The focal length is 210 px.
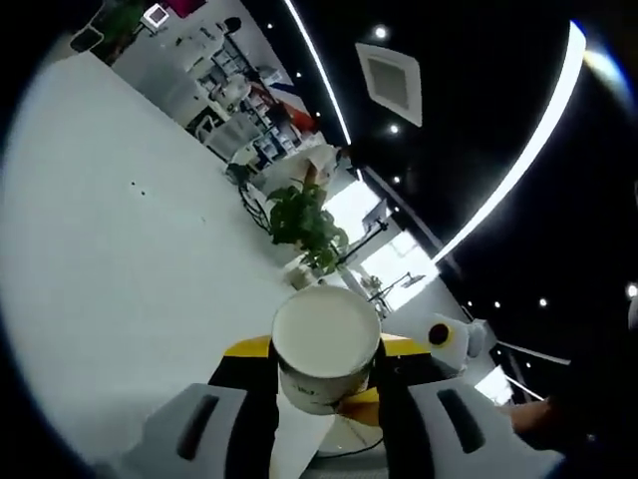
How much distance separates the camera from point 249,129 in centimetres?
200.7

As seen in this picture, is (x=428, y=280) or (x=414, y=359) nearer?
(x=414, y=359)

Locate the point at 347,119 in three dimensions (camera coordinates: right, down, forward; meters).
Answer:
(0.545, -2.788, 4.317)

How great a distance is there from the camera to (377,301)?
340.6 centimetres

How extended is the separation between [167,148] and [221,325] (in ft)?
1.939

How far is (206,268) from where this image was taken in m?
0.401

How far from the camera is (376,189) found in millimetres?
5940

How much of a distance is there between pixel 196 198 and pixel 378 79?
2.558 metres

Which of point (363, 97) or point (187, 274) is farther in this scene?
point (363, 97)

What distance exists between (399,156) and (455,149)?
1.576 m

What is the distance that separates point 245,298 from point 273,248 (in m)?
0.407

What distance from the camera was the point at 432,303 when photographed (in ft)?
16.343

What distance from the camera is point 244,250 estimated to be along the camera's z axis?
0.626 metres

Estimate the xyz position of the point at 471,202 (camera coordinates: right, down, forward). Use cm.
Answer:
(245.0, -62.5, 286.0)

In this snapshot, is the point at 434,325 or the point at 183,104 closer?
the point at 434,325

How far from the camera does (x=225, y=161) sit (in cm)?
210.5

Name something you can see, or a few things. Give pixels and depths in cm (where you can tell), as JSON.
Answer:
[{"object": "table", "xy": [120, 259]}, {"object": "potted plant", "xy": [304, 225], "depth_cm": 71.1}, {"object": "white paper cup", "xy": [327, 339], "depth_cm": 8.8}]

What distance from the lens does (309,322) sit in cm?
9.4
